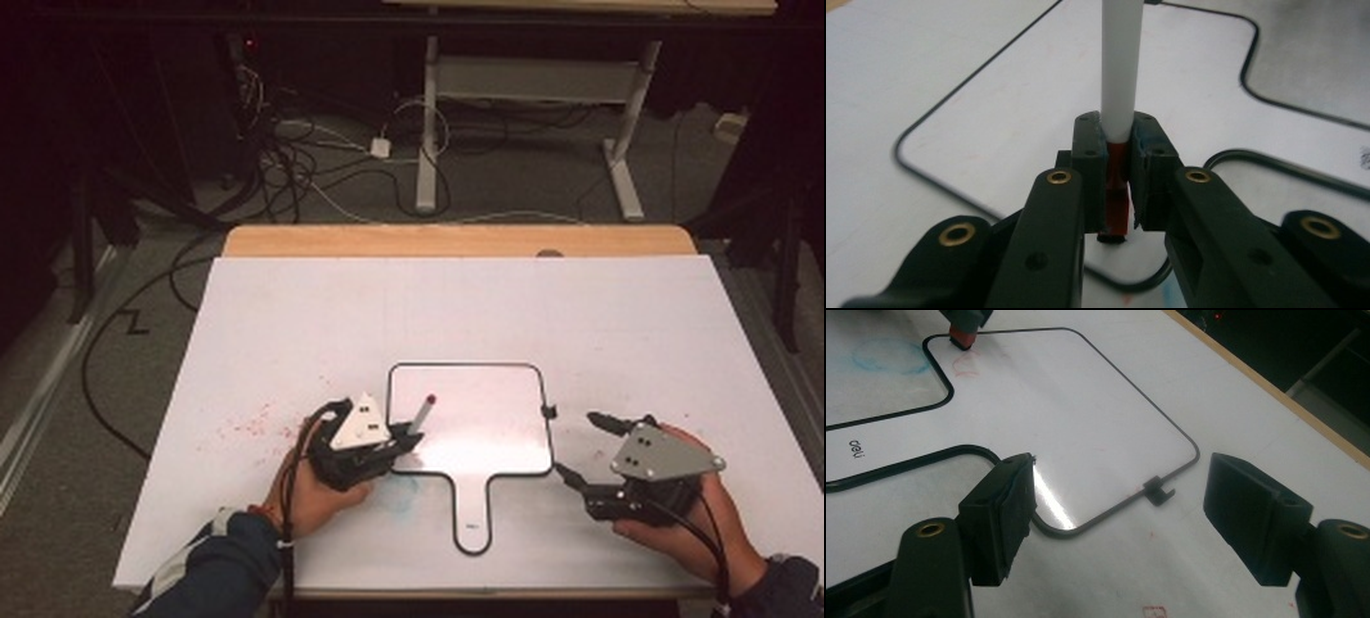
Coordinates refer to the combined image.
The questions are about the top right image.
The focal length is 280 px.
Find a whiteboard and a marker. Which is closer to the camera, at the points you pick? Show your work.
Whiteboard: at (1019, 116), depth ≈ 16.2 cm
Marker: at (1122, 71), depth ≈ 8.1 cm
Comparison: 8.1 < 16.2
Closer to the camera: marker
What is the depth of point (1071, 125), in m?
0.155
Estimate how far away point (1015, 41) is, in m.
0.210
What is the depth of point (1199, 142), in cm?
14.1
